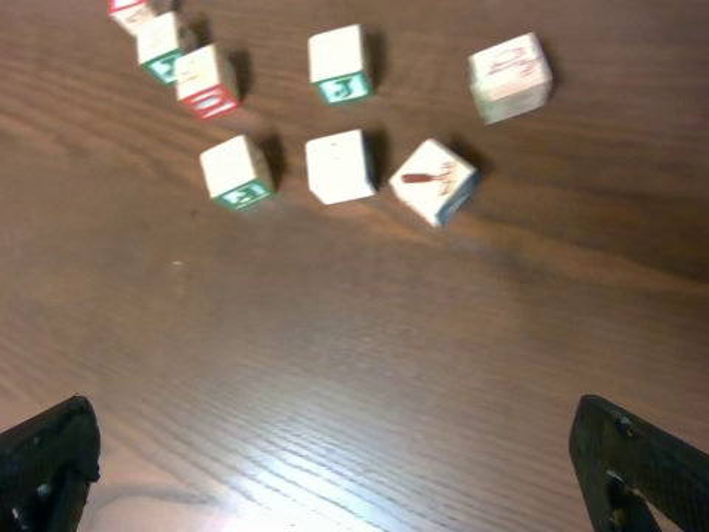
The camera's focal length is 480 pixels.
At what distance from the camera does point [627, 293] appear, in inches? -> About 9.5 inches
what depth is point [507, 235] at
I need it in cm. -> About 26.1 centimetres
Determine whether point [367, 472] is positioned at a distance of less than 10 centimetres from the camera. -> No
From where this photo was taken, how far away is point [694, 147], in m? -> About 0.246 metres
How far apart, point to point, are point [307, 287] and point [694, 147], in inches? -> About 8.4 inches
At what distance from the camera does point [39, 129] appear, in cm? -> About 36.0 centimetres
